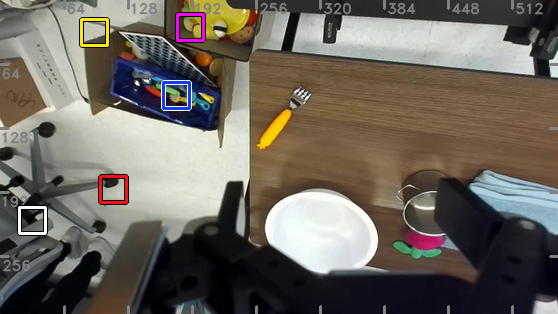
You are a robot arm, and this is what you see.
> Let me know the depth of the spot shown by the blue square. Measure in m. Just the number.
1.3
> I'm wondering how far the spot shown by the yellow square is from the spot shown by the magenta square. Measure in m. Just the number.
0.6
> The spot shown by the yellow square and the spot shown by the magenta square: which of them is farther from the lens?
spot shown by the yellow square
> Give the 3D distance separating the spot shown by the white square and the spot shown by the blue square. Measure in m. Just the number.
1.2
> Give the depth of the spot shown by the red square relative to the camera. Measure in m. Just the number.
2.0
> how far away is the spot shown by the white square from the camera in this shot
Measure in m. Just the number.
1.8
